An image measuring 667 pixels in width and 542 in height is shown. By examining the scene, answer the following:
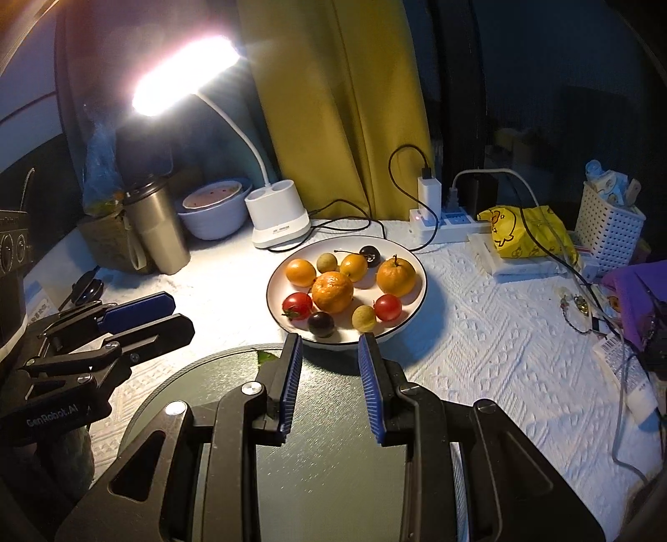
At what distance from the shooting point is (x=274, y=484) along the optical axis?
0.142 metres

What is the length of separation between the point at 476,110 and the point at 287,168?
0.344m

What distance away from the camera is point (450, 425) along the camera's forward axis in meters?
0.063

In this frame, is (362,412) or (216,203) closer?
(362,412)

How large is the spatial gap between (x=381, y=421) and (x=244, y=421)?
0.138 ft

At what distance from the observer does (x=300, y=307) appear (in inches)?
10.26

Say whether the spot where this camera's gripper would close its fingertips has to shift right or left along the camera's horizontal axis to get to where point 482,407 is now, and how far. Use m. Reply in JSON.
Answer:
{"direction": "right", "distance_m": 0.048}

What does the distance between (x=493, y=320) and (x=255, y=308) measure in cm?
27.7

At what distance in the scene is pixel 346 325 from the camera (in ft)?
0.849

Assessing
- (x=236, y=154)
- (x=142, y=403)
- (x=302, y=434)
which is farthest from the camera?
(x=236, y=154)

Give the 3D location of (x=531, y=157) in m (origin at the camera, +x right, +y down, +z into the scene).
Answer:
(0.376, -0.214, 0.333)

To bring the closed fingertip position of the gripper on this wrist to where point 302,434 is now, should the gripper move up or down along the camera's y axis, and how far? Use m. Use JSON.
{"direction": "down", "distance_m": 0.093}

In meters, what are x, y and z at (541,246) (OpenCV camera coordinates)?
(0.247, -0.031, 0.224)

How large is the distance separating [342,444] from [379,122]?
38.9 cm

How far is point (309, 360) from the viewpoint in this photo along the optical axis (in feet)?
0.770

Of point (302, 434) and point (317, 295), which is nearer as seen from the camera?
point (302, 434)

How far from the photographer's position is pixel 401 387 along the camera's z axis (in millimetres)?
80

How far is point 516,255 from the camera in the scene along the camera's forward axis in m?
0.262

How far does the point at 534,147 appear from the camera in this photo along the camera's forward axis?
31.8cm

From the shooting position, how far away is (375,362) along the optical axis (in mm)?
96

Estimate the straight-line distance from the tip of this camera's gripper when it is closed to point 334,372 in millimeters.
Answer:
106

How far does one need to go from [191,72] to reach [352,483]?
431 mm

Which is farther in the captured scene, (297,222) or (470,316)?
(297,222)

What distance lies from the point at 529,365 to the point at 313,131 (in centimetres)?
41.3

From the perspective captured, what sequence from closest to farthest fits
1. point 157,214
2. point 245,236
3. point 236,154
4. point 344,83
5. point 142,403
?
point 142,403
point 344,83
point 157,214
point 236,154
point 245,236

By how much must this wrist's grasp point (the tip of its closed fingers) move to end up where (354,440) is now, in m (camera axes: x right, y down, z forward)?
(0.017, 0.093, 0.037)

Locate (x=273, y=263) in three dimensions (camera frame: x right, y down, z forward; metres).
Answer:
(-0.085, -0.014, 0.377)
